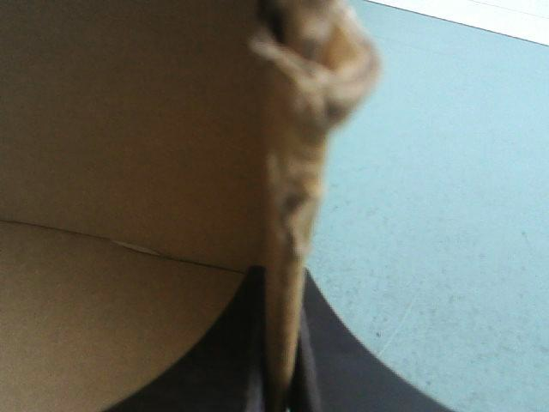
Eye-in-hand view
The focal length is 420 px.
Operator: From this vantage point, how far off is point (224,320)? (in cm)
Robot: 8.9 cm
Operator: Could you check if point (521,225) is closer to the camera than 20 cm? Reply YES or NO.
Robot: NO
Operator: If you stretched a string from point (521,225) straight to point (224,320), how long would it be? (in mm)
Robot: 242 mm
